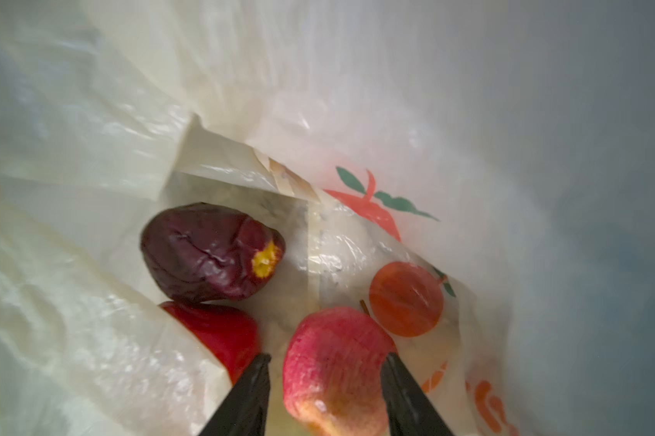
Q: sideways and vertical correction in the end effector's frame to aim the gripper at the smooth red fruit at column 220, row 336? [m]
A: Shift 0.06 metres to the left and 0.02 metres down.
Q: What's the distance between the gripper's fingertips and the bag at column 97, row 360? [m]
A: 0.10 metres in a straight line.
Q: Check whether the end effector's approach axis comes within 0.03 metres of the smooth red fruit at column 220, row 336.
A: no
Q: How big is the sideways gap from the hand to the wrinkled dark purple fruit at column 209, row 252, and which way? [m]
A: 0.06 metres to the left, roughly.
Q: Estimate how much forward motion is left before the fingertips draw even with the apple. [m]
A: About 0.01 metres along the axis.
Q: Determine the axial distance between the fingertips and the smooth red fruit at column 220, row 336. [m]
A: 0.04 metres ahead.
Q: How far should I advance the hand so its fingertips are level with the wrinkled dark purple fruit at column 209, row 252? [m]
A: Approximately 0.05 metres.
